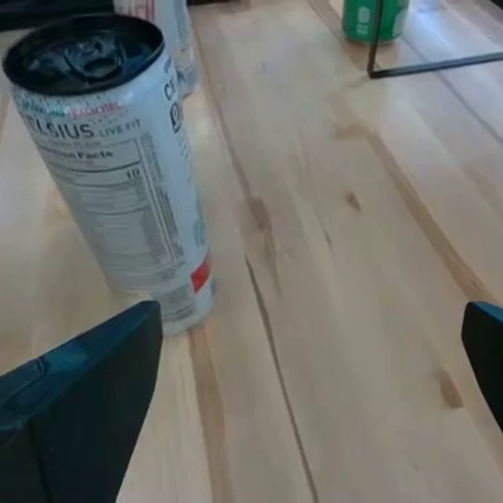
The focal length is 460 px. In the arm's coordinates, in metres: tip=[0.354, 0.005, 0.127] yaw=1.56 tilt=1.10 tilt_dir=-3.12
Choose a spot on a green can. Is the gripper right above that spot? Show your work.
Green can: at (362, 27)
Going straight down, the gripper lands at: (322, 486)
Offset right in the image ≈ 0.062 m
Offset up in the image ≈ 0.405 m
Image right, in the arm's axes = (cos(yaw), sin(yaw)) = (cos(1.56), sin(1.56)) = (0.011, 1.000)
Image up, in the arm's axes = (-sin(yaw), cos(yaw)) = (-1.000, 0.011)
Move = offset right * image right + offset up * image up = 0.062 * (0.011, 1.000) + 0.405 * (-1.000, 0.011) = (-0.404, 0.066) m
Goal = tip + move = (0.354, 0.005) + (-0.404, 0.066) = (-0.050, 0.071) m
Distance to move = sqrt((-0.404)^2 + 0.066^2) = 0.409 m
Lined up (within 0.02 m)? 0.409 >= 0.02, so no
